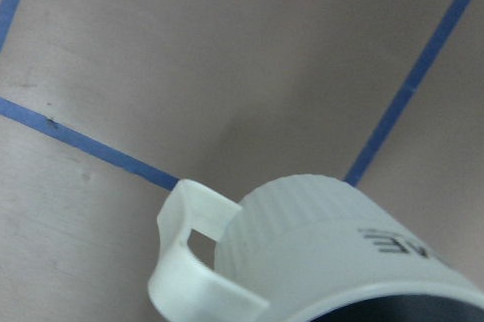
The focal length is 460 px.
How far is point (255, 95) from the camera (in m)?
0.289
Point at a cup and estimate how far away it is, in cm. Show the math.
Location: (318, 282)
Endpoints: (149, 293), (481, 293)
Span in the image = 481 - 149 = 332 px
Actual span ~ 8.6 cm
Distance = focal length * actual span / span in the image = 460 * 8.6 / 332 = 11.9 cm
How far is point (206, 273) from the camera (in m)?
0.121
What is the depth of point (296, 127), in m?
0.296
